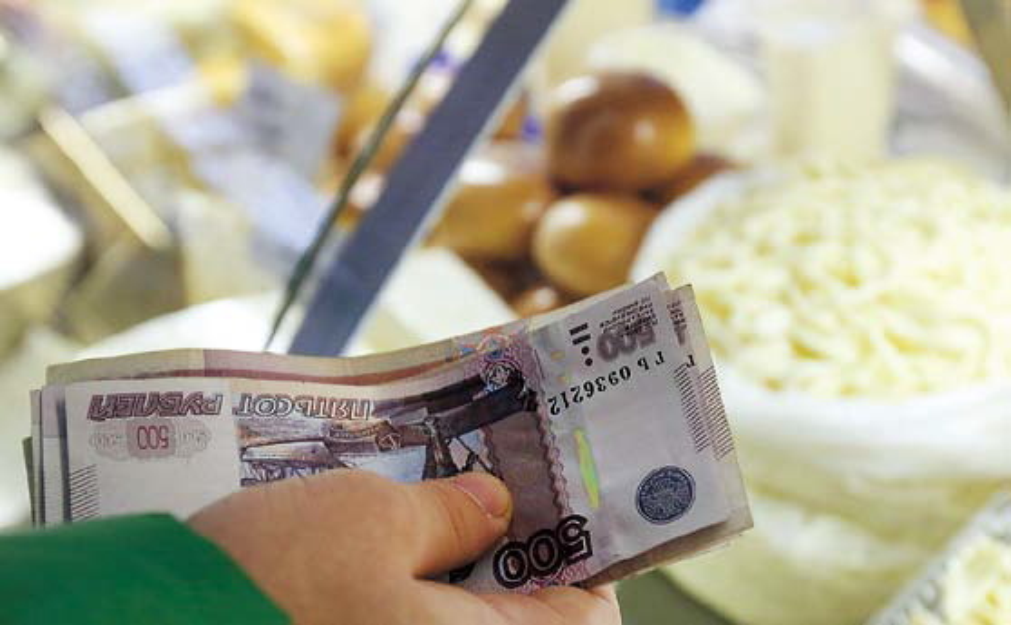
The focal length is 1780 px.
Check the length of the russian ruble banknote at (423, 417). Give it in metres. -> 0.145 metres
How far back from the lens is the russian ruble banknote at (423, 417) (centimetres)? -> 38.0 centimetres
